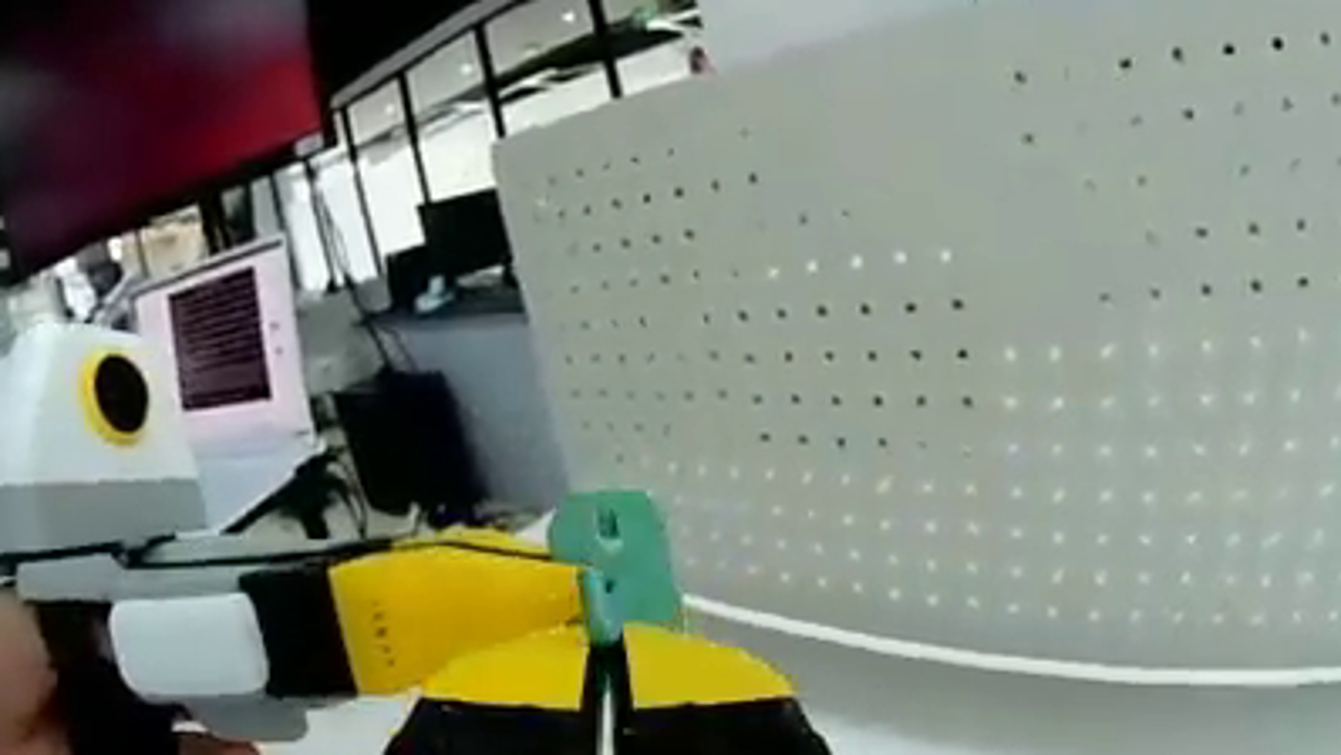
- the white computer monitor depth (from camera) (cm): 78
